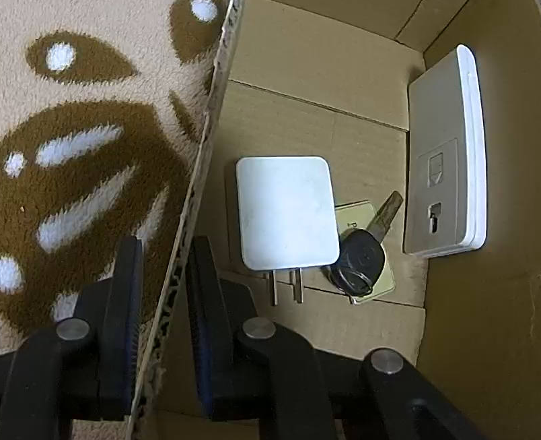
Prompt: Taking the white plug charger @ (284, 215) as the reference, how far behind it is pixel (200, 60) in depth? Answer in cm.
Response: Pixel (200, 60) is 3.3 centimeters farther back.

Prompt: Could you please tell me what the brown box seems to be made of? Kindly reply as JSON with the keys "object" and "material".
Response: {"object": "brown box", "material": "cardboard"}

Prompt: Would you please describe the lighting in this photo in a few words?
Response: Fairly even, with soft shadows.

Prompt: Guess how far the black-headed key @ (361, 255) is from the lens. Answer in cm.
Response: About 19.4 centimeters from the camera.

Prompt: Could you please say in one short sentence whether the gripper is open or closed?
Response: The gripper is open, with a gap between its fingers.

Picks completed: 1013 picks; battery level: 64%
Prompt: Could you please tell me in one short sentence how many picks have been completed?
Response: 1013 picks have been completed.

